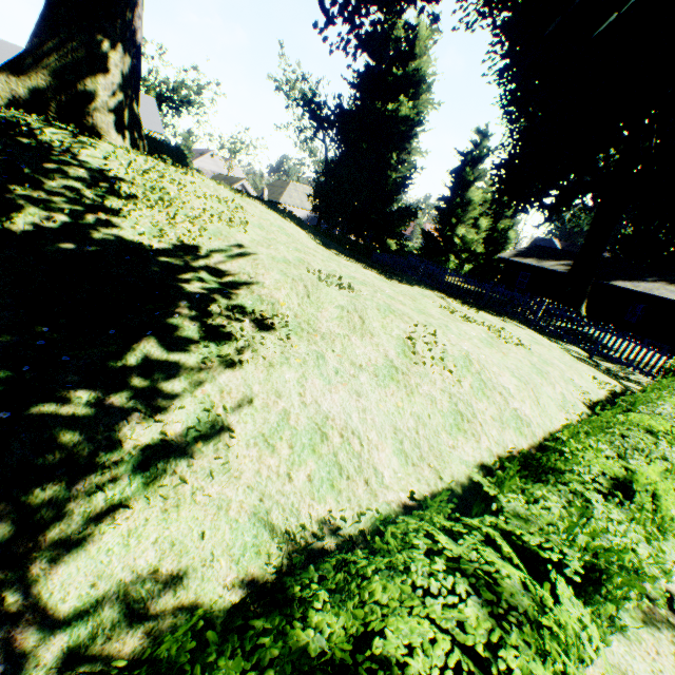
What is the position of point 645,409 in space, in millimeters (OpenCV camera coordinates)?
(5131, 1202, 5613)

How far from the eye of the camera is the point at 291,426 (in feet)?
15.7

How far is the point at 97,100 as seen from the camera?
32.7 feet

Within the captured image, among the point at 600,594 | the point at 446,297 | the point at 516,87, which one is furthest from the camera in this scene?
the point at 516,87

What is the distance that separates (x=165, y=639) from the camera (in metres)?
1.42

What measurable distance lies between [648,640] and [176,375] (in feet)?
20.6

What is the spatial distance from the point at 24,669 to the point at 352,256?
46.3ft

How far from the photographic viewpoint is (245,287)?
6828 mm

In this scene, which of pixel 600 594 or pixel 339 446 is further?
pixel 339 446

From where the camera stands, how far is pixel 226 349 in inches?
210

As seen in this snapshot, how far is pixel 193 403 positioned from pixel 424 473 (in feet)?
11.6

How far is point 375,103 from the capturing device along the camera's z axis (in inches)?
1315

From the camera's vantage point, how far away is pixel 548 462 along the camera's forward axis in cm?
343

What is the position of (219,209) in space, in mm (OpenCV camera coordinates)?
(-3588, -3910, 10297)

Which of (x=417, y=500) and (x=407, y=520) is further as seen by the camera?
(x=417, y=500)

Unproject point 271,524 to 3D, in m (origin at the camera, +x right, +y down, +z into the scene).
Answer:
(-0.74, 2.10, 3.79)

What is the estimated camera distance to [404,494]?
15.5ft

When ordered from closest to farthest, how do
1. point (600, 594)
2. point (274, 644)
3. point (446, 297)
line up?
point (274, 644)
point (600, 594)
point (446, 297)

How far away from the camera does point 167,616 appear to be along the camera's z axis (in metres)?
2.79

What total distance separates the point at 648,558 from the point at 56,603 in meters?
4.42

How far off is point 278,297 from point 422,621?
5.72 meters

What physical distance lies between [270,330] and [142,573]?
12.2 ft

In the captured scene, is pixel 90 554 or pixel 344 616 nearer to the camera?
pixel 344 616
